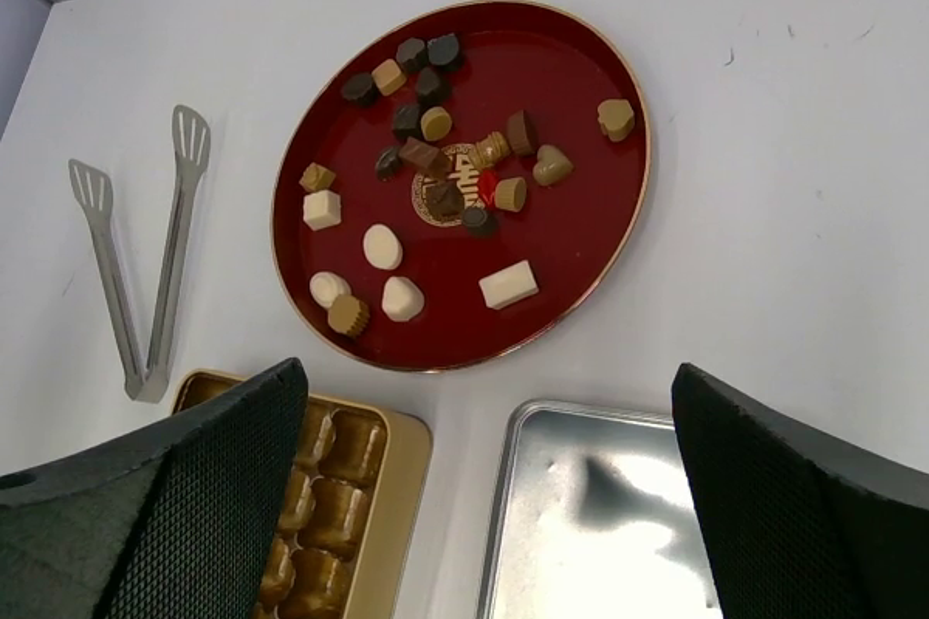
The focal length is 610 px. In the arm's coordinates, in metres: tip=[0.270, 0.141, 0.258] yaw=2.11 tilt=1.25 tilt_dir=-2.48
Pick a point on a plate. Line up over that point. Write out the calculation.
Plate: at (538, 59)
Spot straight below the gripper: (637, 466)
Offset right in the picture ≈ -0.051 m
Offset up in the picture ≈ 0.312 m
Picture right, in the arm's axes = (cos(yaw), sin(yaw)) = (cos(2.11), sin(2.11)) = (-0.513, 0.858)
Picture up, in the arm's axes = (-sin(yaw), cos(yaw)) = (-0.858, -0.513)
Move = offset right * picture right + offset up * picture up = -0.051 * (-0.513, 0.858) + 0.312 * (-0.858, -0.513) = (-0.242, -0.204) m
Target = tip + move = (0.270, 0.141) + (-0.242, -0.204) = (0.028, -0.063) m
Length of the move = sqrt((-0.242)^2 + (-0.204)^2) = 0.317 m
Lined up to begin with (within 0.02 m)? 0.317 >= 0.02, so no
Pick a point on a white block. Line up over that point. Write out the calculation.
White block: at (507, 287)
Spot straight below the gripper: (637, 466)
Offset right in the picture ≈ -0.074 m
Offset up in the picture ≈ 0.118 m
Picture right, in the arm's axes = (cos(yaw), sin(yaw)) = (cos(2.11), sin(2.11)) = (-0.513, 0.858)
Picture up, in the arm's axes = (-sin(yaw), cos(yaw)) = (-0.858, -0.513)
Move = offset right * picture right + offset up * picture up = -0.074 * (-0.513, 0.858) + 0.118 * (-0.858, -0.513) = (-0.063, -0.124) m
Target = tip + move = (0.270, 0.141) + (-0.063, -0.124) = (0.207, 0.017) m
Length of the move = sqrt((-0.063)^2 + (-0.124)^2) = 0.139 m
Lined up to begin with (within 0.02 m)? 0.139 >= 0.02, so no
